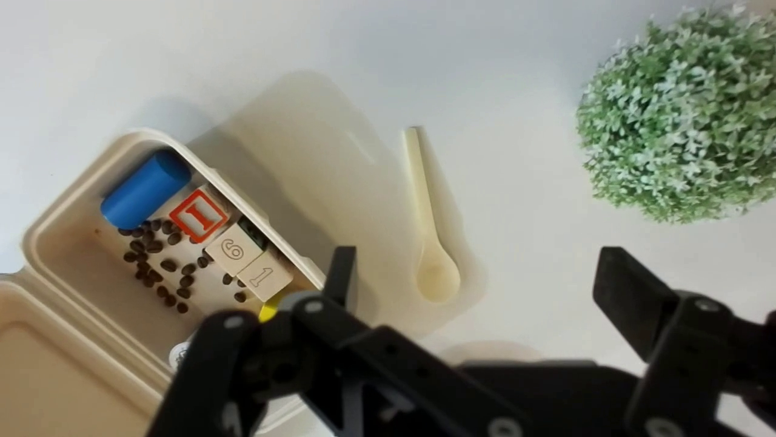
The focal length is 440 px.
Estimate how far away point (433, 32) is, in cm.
30.7
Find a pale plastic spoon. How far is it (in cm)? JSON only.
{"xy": [438, 275], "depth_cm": 37.9}
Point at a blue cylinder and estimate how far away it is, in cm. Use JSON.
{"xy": [160, 178], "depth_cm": 31.0}
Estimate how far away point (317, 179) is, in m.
0.34
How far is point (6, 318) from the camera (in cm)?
33.8
